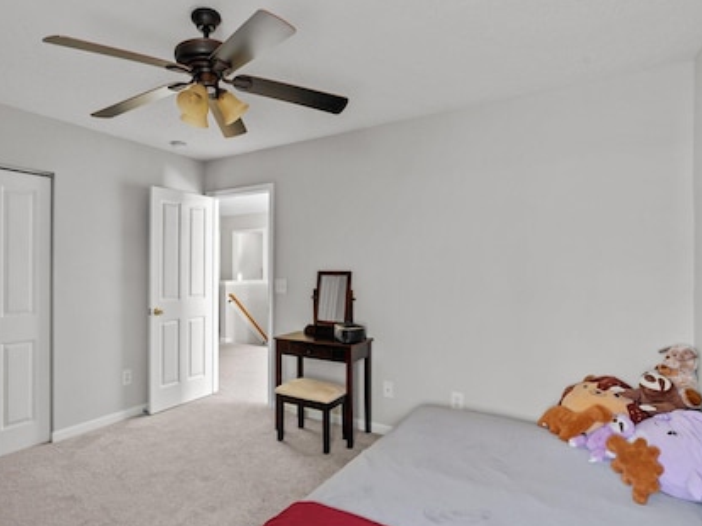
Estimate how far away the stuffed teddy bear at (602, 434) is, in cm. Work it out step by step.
Endpoints: (576, 448), (632, 420)
True size ≈ 31.3 cm
Size in pixels = √((632 − 576)² + (448 − 420)²) = 63 px
Focal length ≈ 430 px
Distance from the camera = focal length × true size ÷ size in pixels = 430 × 31.3 ÷ 63 = 213.6 cm
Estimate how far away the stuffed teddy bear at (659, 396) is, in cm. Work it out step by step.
Endpoints: (628, 408), (691, 389)
True size ≈ 32.8 cm
Size in pixels = √((691 − 628)² + (408 − 389)²) = 66 px
Distance from the camera = focal length × true size ÷ size in pixels = 430 × 32.8 ÷ 66 = 213.7 cm
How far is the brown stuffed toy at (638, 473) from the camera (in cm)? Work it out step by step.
Endpoints: (613, 434), (653, 494)
True size ≈ 30.8 cm
Size in pixels = √((653 − 613)² + (494 − 434)²) = 72 px
Distance from the camera = focal length × true size ÷ size in pixels = 430 × 30.8 ÷ 72 = 183.9 cm
